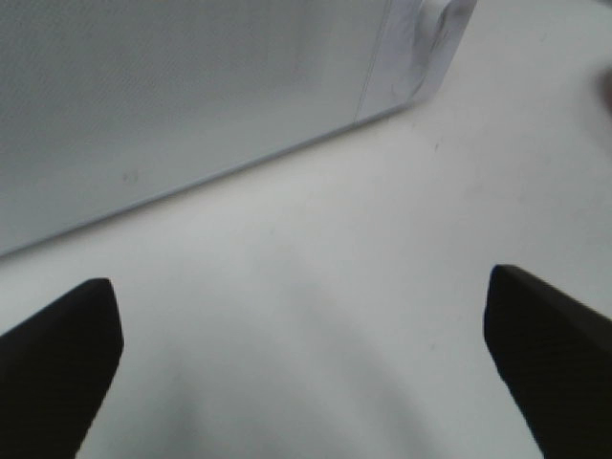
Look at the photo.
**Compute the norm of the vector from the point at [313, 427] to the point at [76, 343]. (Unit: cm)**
13.7

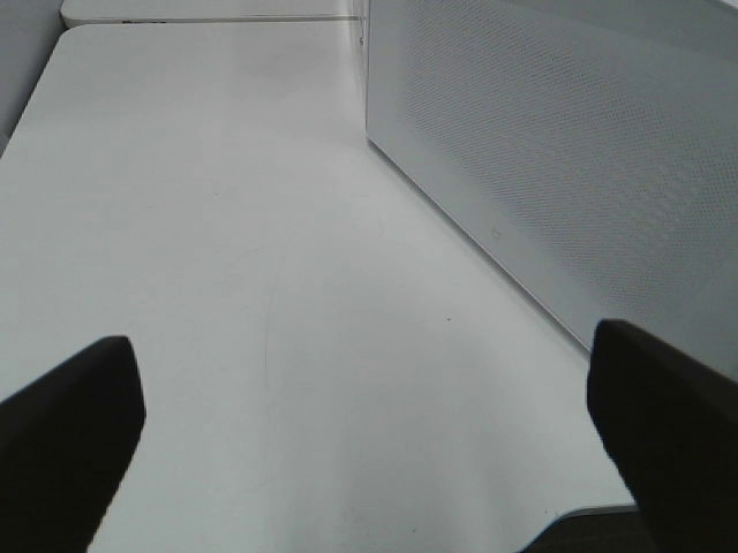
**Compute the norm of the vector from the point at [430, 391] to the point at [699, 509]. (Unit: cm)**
28.0

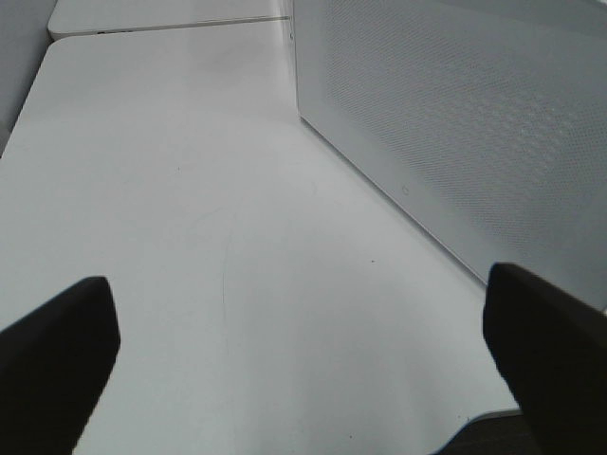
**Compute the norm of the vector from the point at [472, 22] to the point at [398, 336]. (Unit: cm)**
24.0

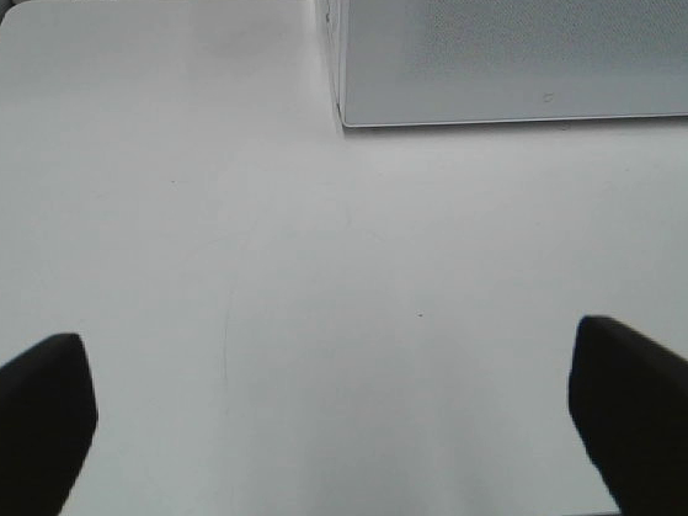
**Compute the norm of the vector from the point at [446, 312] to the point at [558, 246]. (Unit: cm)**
11.1

